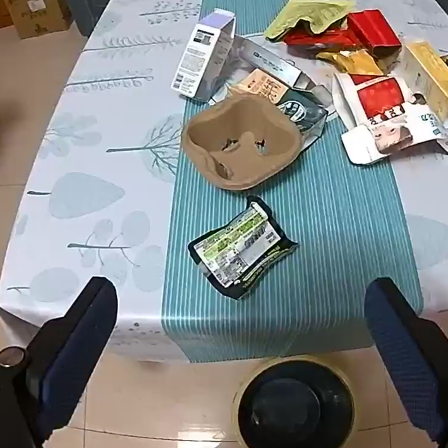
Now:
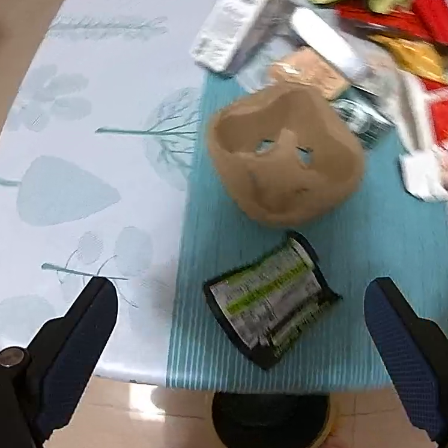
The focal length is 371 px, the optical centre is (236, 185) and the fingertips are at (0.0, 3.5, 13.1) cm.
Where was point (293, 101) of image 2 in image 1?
[243, 106]
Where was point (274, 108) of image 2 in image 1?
[229, 113]
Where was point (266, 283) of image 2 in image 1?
[232, 232]
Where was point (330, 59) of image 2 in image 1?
[275, 74]
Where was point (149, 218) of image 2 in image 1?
[146, 204]
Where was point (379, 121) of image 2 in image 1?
[320, 113]
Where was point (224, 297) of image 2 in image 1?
[202, 249]
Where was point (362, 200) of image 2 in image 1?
[312, 173]
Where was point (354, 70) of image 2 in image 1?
[293, 78]
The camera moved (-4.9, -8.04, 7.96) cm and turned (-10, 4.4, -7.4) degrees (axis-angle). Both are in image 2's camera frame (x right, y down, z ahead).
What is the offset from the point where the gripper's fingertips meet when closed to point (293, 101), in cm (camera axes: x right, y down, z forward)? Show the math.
In image 1: (243, 106)
Lens distortion: small
Without the rotation = (243, 106) rotated by (10, -4.4, 7.4) degrees = (229, 35)
Parallax in y = 35 − 101 = -66 px
Pixels from centre = 35 − 185 = -150 px
Depth = (focal length × move down − pixels from centre × move ahead) / parallax = (371 × (-8.04) − (-150) × 7.96) / (-66) = (-2982.84 − (-1194)) / (-66) = -1788.84 / (-66) = 27.1 cm
Right of the camera ≈ 4.3 cm
Down from the camera ≈ -6.3 cm
From the fingertips = (right, down, depth) − fingertips = (4.3, -6.3, 27.1) − (0.0, 3.5, 13.1) = (4.3, -9.8, 14.0) cm
Between the fingers? no
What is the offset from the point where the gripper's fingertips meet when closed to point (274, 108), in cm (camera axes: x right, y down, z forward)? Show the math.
In image 1: (229, 113)
Lens distortion: small
Without the rotation = (229, 113) rotated by (10, -4.4, 7.4) degrees = (214, 40)
Parallax in y = 40 − 108 = -68 px
Pixels from centre = 40 − 185 = -145 px
Depth = (focal length × move down − pixels from centre × move ahead) / parallax = (371 × (-8.04) − (-145) × 7.96) / (-68) = (-2982.84 − (-1154.2)) / (-68) = -1828.64 / (-68) = 26.9 cm
Right of the camera = (x − centre x) × depth / focal length = (274 − 236) × 26.9 / 371 = 2.8 cm
Down from the camera = (y − centre y) × depth / focal length = (108 − 185) × 26.9 / 371 = -5.6 cm
From the fingertips = (right, down, depth) − fingertips = (2.8, -5.6, 26.9) − (0.0, 3.5, 13.1) = (2.8, -9.1, 13.8) cm
Between the fingers? no
